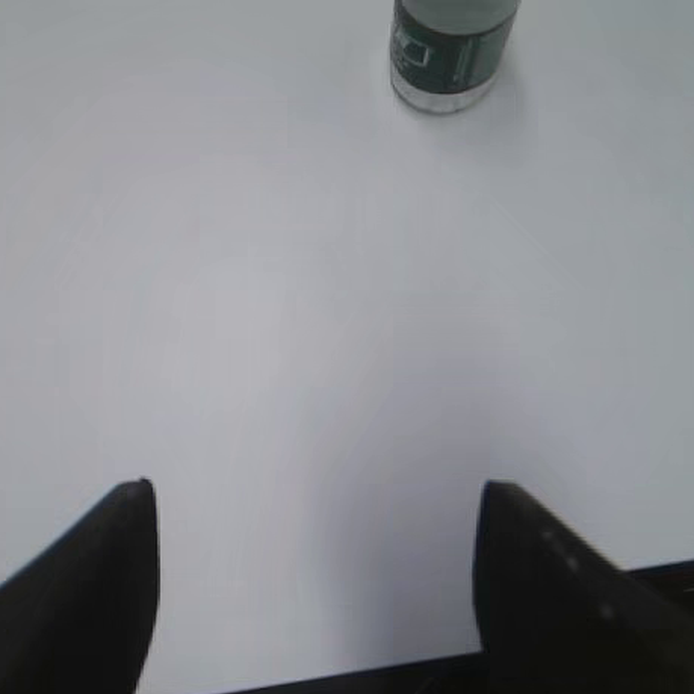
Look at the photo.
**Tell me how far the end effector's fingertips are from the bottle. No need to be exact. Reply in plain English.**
Looks like 287 mm.

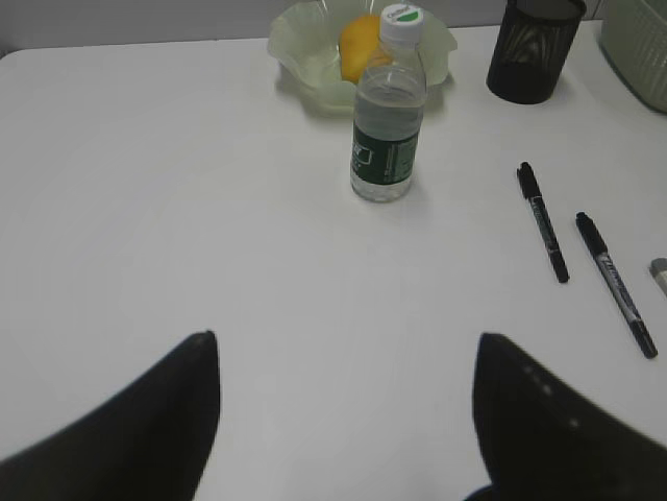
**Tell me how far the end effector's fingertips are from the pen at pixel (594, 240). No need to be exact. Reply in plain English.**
Looks like 406 mm.

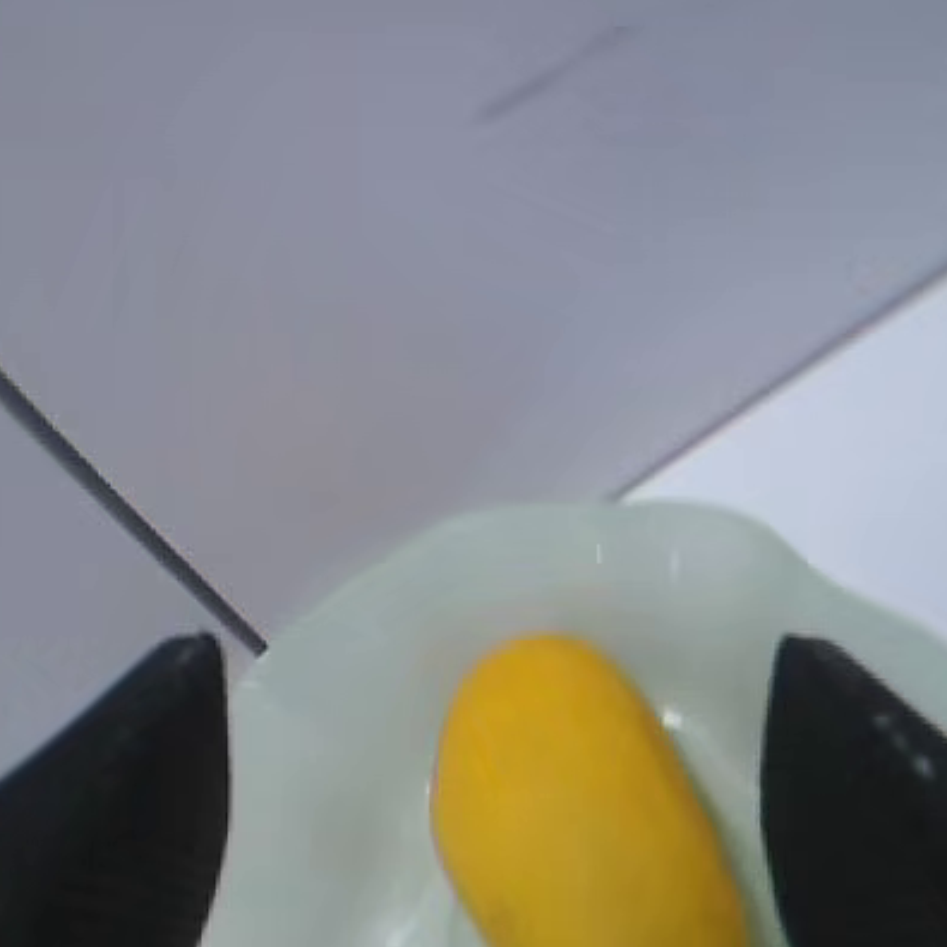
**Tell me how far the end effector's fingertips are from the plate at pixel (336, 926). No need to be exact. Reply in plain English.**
Looks like 230 mm.

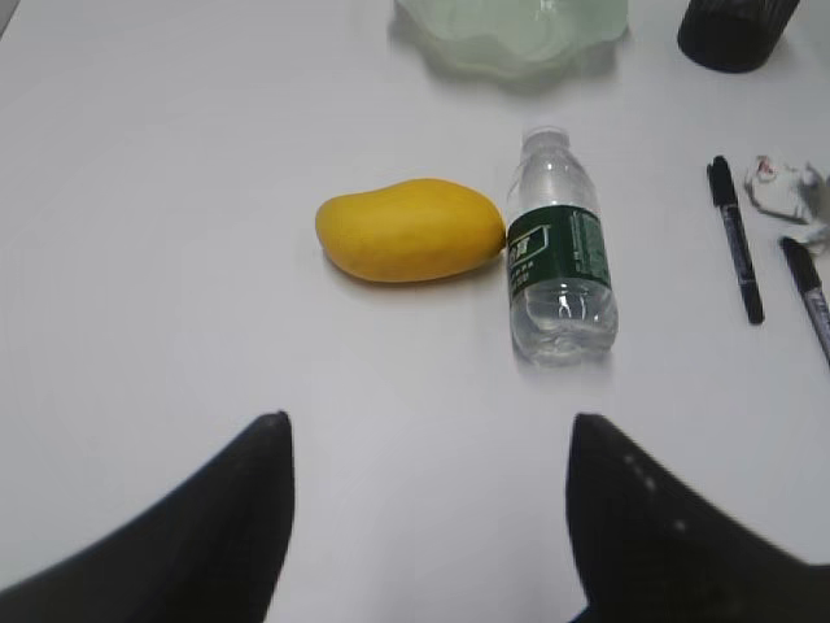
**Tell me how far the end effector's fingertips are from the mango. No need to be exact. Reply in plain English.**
Looks like 270 mm.

